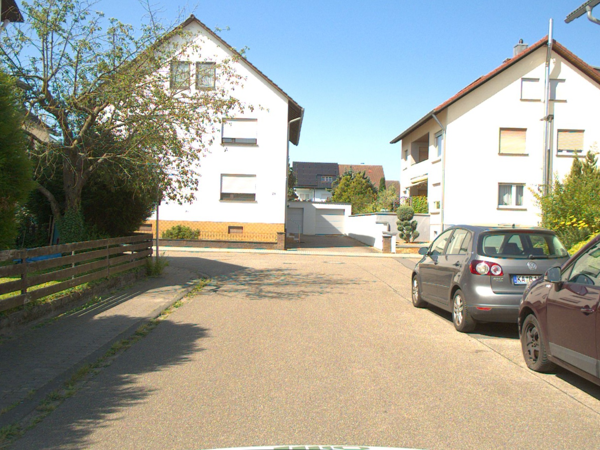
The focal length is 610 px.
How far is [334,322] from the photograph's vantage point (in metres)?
9.32

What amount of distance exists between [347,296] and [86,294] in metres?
5.17

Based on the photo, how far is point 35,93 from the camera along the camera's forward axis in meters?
13.7

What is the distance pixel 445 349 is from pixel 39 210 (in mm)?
15281

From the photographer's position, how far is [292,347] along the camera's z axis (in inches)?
291

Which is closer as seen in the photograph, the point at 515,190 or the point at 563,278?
the point at 563,278

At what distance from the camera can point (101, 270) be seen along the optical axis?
1389 centimetres

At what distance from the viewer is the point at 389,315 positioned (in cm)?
1040

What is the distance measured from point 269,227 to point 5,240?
81.3 feet

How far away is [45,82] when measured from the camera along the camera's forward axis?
40.0 feet

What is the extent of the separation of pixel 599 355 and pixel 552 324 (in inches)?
38.6

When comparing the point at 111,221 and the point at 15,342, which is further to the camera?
the point at 111,221

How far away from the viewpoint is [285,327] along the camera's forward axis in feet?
28.9

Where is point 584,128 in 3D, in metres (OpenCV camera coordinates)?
(15.03, -4.88, 32.19)

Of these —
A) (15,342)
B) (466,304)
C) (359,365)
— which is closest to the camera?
(359,365)

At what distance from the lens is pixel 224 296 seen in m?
12.6

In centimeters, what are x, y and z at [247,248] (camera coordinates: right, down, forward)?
(-260, 109, 2984)

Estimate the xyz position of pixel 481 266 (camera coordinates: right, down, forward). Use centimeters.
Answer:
(260, 57, 874)

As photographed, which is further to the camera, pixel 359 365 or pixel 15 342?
pixel 15 342

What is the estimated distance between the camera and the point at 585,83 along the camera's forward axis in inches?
1266

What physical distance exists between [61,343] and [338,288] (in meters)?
7.72

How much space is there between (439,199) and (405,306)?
22.6 metres

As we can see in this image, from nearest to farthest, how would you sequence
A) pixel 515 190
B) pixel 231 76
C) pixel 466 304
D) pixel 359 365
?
pixel 359 365 → pixel 466 304 → pixel 231 76 → pixel 515 190
